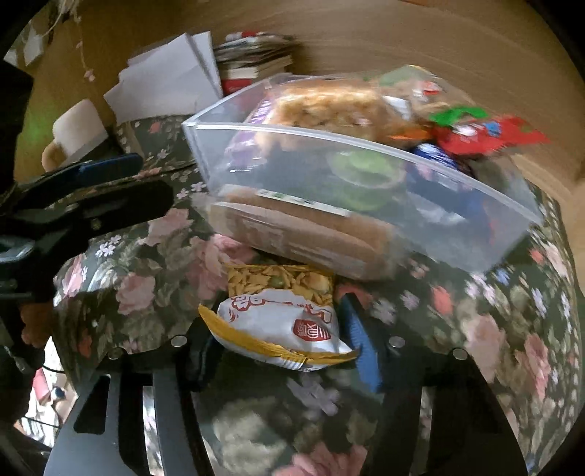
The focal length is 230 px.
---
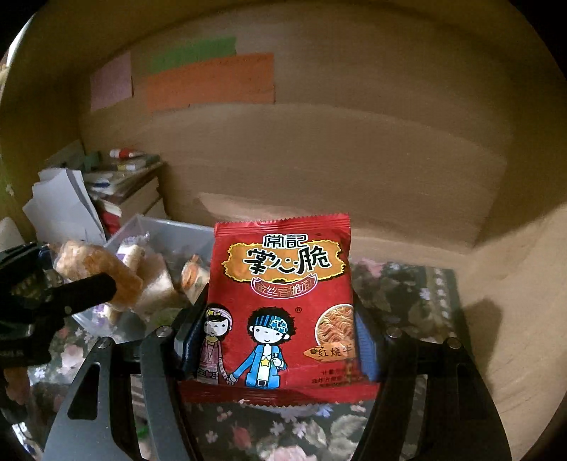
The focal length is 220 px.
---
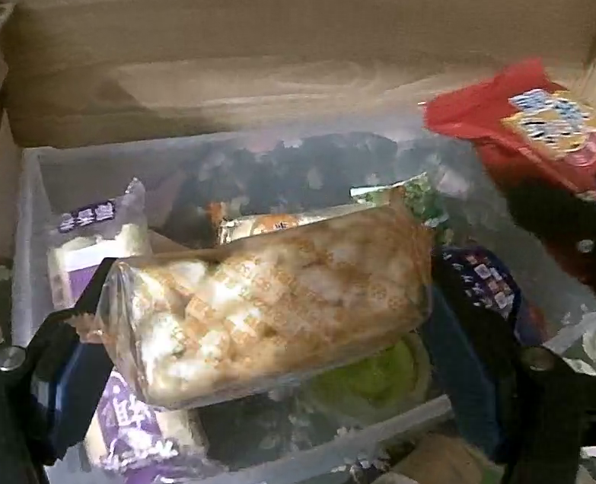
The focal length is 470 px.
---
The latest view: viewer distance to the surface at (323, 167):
32.6 cm.
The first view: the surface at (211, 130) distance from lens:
13.7 cm.
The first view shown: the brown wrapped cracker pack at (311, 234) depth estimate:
11.7 cm.
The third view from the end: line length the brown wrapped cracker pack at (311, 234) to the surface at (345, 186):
4.0 cm.
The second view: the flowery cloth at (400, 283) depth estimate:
25.8 cm.
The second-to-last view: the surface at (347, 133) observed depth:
21.5 cm.
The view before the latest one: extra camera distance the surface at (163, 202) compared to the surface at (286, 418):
21.3 cm.
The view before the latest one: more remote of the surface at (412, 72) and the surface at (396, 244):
The surface at (396, 244).
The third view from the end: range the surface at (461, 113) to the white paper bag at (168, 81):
36.1 cm.
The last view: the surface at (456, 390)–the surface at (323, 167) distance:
25.4 cm.
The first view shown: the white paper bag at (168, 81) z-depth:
23.8 cm.
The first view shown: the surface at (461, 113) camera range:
10.8 cm.
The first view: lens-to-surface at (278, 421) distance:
8.5 cm.
